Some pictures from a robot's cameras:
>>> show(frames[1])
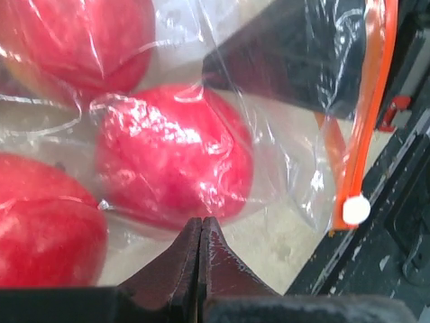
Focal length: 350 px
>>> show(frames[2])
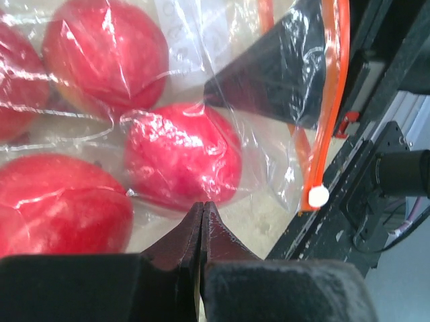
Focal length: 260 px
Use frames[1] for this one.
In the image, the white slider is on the right.
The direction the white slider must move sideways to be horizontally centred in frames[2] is left.
